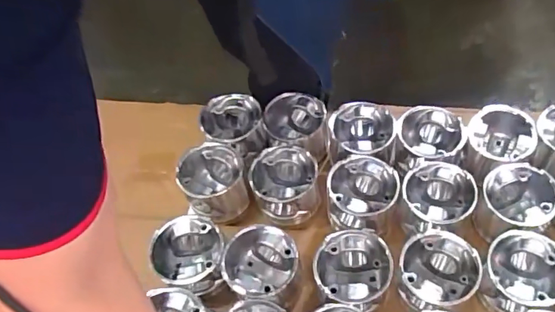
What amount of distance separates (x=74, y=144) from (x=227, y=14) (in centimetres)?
43.1

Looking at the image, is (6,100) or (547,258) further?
(547,258)

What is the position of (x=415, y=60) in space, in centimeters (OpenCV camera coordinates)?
(46.1, -31.9, 154.2)

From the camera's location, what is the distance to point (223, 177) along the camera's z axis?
0.71 metres

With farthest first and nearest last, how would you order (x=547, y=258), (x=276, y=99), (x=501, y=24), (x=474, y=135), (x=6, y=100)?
(x=501, y=24), (x=276, y=99), (x=474, y=135), (x=547, y=258), (x=6, y=100)

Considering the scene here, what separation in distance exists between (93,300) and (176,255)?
1.183 feet

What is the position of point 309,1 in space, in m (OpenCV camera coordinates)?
(0.045, -0.210, 0.647)

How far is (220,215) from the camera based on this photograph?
0.70 metres

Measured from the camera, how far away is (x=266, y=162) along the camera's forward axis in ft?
2.20

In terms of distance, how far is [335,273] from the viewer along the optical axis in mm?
600

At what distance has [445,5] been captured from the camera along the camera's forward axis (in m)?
1.48

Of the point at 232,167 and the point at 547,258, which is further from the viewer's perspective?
the point at 232,167

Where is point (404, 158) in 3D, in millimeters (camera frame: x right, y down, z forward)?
(183, 4, 659)

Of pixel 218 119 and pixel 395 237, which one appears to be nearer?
pixel 395 237

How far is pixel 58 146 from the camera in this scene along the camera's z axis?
0.25m

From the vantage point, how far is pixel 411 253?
0.57m

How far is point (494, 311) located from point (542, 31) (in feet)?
3.57

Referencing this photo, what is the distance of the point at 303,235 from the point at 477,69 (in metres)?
0.96

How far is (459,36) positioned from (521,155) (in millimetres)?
944

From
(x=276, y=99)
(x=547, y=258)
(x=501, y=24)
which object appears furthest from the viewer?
(x=501, y=24)

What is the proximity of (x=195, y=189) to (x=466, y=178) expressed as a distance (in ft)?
1.21

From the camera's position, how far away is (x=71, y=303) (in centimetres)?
27.6

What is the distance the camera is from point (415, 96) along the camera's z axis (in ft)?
4.94
